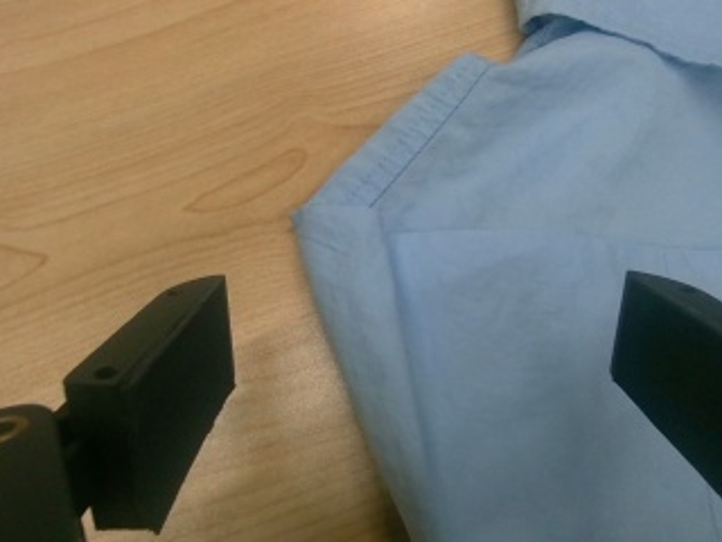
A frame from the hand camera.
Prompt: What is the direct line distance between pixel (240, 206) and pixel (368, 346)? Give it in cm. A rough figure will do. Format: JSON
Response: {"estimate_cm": 5}

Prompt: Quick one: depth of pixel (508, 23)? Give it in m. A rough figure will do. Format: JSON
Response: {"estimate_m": 0.16}

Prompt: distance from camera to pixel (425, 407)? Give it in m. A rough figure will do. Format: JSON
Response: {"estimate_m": 0.12}

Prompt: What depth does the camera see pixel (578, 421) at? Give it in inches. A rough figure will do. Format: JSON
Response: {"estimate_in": 5}

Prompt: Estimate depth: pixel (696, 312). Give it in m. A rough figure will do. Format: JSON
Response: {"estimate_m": 0.08}

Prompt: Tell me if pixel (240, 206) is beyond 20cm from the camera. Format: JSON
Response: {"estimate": false}

